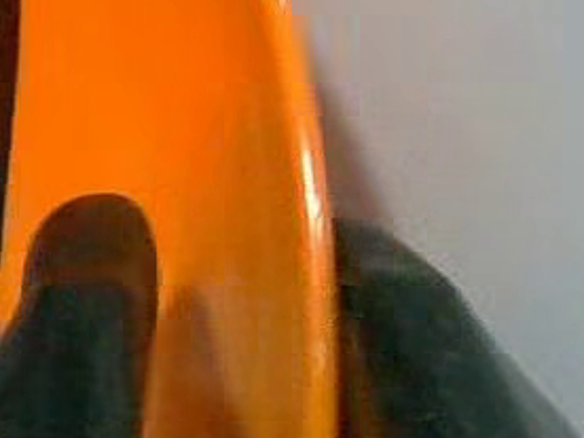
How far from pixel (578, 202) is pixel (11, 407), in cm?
6.4cm
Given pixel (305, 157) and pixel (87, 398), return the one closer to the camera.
pixel (87, 398)
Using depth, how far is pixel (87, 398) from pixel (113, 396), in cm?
0.2cm
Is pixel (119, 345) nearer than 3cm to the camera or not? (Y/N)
N
